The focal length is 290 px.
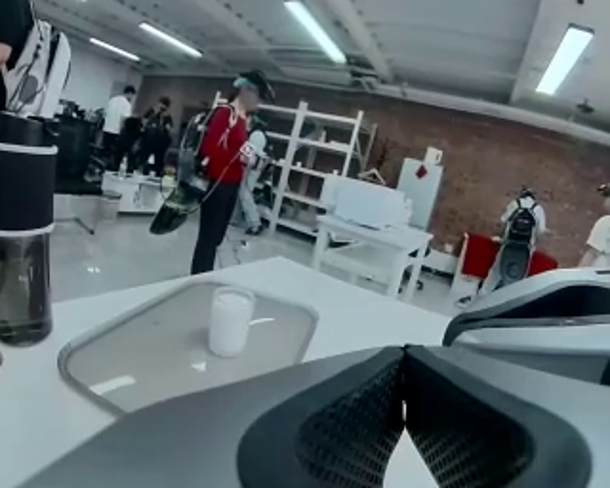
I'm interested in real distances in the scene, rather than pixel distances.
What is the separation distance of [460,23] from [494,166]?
211.1cm

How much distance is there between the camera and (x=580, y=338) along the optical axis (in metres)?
0.074

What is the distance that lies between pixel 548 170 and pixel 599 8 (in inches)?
98.22

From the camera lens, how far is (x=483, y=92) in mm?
3314

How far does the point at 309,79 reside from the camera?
459.7 centimetres

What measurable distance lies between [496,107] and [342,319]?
12.833 ft

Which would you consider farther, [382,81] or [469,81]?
[382,81]

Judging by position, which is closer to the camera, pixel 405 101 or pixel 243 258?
pixel 243 258

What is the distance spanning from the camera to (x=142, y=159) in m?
4.517

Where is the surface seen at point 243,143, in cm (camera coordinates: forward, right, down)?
(185.5, -41.7, -62.6)

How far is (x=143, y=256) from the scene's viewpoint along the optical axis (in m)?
2.659

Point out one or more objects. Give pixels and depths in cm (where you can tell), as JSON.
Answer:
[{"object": "cup", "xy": [231, 319], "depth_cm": 40.5}, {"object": "dish", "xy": [119, 370]}]

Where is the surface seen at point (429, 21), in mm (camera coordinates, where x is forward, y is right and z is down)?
(2304, 1165, -2354)

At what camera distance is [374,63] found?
348.5cm

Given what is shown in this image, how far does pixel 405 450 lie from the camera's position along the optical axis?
295mm

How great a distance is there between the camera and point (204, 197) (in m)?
1.895

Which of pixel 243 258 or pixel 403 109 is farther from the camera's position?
pixel 403 109

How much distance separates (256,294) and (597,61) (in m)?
3.547
